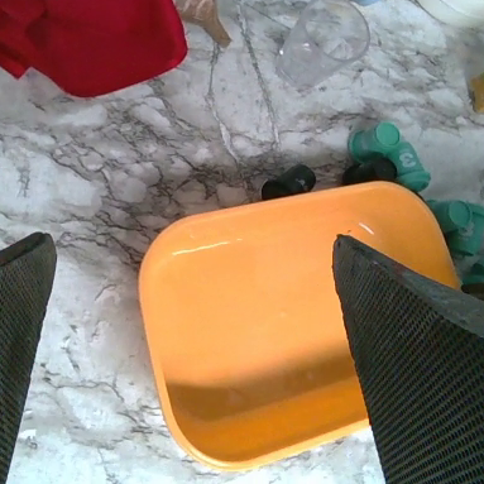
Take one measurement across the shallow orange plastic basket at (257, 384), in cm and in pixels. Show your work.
Physical size ≈ 16.2 cm
Edge pixels: (280, 200), (328, 440)
Size in pixels = √((328 − 280)² + (440 − 200)²) = 245 px
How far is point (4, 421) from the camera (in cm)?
11.2
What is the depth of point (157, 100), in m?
0.427
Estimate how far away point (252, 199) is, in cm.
42.5
